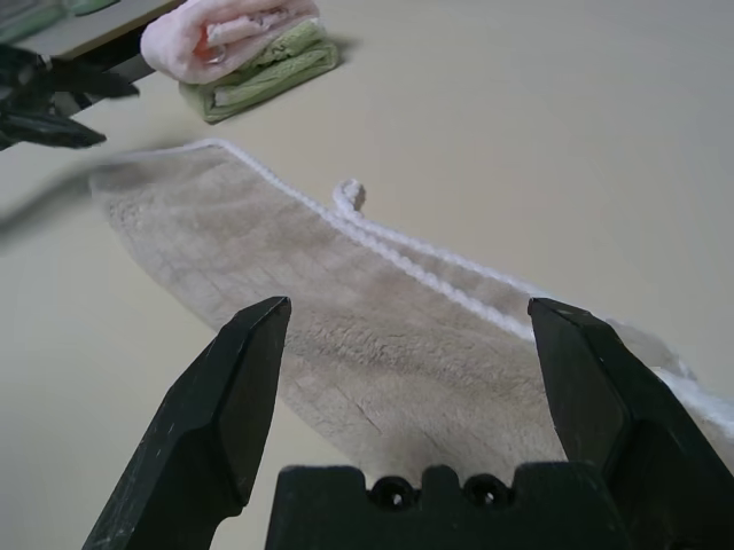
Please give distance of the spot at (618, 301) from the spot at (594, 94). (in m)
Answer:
Around 0.199m.
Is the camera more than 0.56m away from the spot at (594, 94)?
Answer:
no
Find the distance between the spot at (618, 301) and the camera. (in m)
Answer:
About 0.216m from the camera.
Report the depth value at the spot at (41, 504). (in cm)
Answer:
It's 22.4cm away.
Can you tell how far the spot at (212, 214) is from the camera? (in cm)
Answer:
Depth: 35.6cm.
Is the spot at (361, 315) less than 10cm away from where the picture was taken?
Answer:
no
